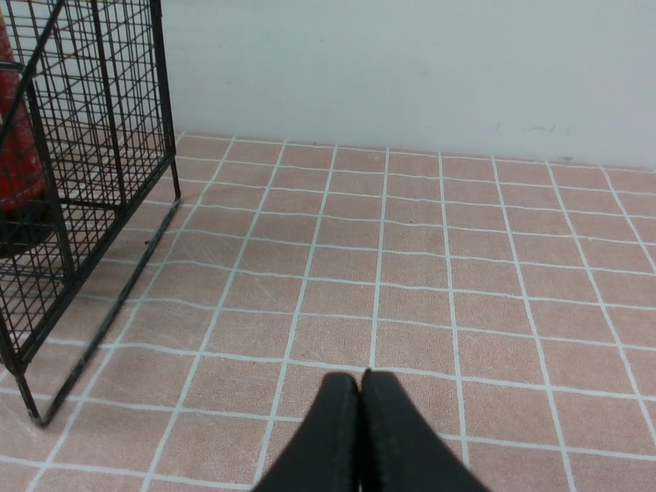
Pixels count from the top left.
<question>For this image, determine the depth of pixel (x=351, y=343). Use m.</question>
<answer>0.368 m</answer>
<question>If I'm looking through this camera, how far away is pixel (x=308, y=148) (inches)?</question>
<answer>23.4 in</answer>
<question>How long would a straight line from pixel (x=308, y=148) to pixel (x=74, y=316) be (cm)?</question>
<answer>28.9 cm</answer>
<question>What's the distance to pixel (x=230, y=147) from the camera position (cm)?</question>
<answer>59.1 cm</answer>
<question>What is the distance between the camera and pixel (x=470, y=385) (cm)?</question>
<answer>34.3 cm</answer>
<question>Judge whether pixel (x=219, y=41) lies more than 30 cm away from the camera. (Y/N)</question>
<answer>Y</answer>
